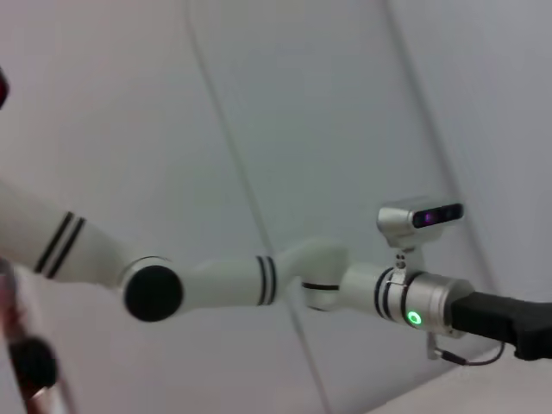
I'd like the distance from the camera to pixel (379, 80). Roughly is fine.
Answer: 107cm
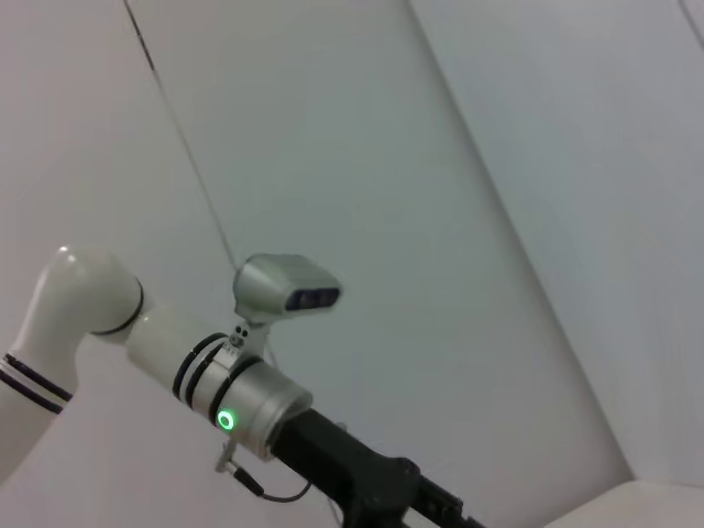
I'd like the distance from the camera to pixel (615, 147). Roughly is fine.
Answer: 79cm
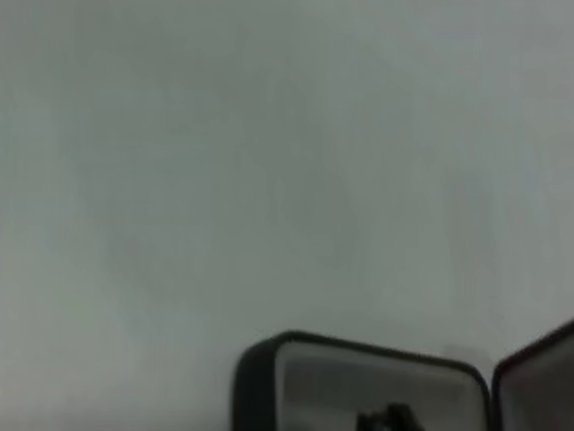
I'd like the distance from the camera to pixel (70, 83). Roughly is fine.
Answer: 21cm
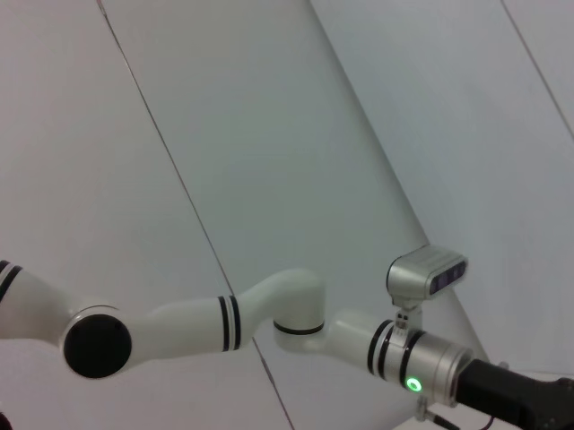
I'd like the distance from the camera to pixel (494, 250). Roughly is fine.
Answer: 97cm
